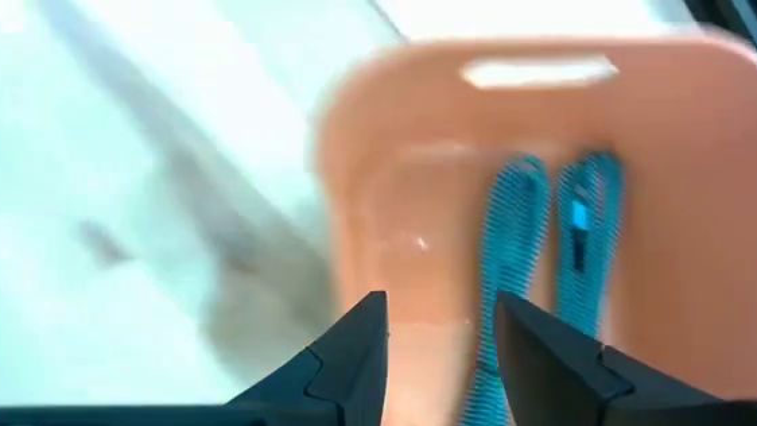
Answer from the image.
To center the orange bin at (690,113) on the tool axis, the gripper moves 9.4 centimeters right and 4.3 centimeters up.
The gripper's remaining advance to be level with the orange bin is 7.2 centimeters.
